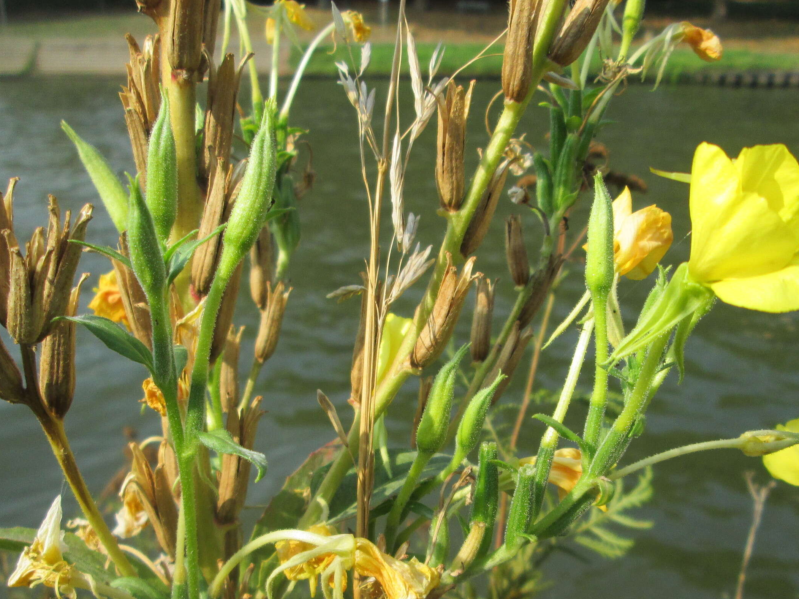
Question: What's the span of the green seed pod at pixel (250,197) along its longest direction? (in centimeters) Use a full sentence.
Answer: At its longest, the green seed pod at pixel (250,197) measures roughly 3.7 centimetres.

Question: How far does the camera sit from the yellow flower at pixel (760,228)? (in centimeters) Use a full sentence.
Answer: The yellow flower at pixel (760,228) sits 19.9 centimetres from the camera.

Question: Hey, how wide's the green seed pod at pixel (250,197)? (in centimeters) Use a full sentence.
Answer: The real width of the green seed pod at pixel (250,197) is roughly 0.7 centimetres.

